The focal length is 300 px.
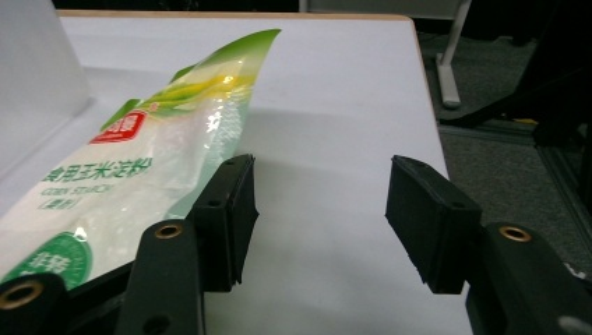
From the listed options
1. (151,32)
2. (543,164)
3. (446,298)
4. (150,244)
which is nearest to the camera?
(150,244)

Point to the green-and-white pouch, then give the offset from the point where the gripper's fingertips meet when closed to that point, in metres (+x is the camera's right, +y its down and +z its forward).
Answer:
(126, 168), offset (-0.085, -0.006, 0.024)

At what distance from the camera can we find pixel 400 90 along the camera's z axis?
25.6 cm

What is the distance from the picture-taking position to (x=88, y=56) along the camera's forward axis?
1.077 ft

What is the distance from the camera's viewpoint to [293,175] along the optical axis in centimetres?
19.1

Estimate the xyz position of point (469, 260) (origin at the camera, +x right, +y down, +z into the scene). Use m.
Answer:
(0.043, 0.023, 0.074)

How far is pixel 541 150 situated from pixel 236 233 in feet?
4.416

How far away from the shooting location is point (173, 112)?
0.145 meters

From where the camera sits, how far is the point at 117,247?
8.3 cm

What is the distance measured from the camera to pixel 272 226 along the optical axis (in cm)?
16.5

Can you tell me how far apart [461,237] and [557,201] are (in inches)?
45.06

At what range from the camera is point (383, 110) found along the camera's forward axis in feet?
0.775

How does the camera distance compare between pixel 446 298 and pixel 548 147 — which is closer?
pixel 446 298

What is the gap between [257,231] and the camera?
163 mm

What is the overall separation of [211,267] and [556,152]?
136.3 cm

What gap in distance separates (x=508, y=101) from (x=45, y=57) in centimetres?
125.0

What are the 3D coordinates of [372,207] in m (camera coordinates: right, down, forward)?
(0.043, 0.023, 0.172)

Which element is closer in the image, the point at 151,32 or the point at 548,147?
the point at 151,32
